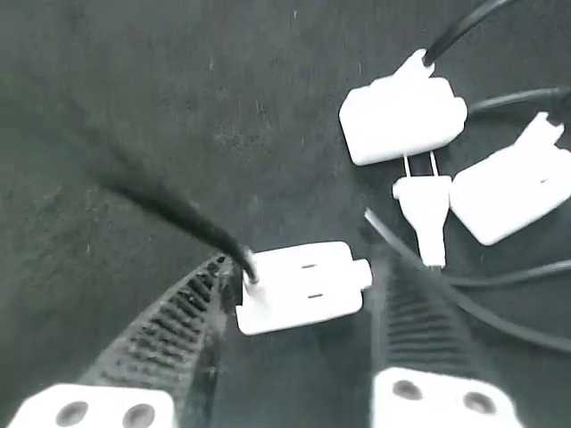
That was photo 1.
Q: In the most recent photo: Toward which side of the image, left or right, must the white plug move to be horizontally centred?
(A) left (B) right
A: (A)
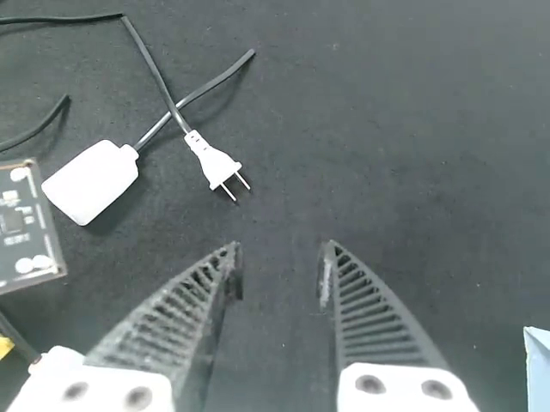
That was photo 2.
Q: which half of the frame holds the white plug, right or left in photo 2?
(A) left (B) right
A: (A)
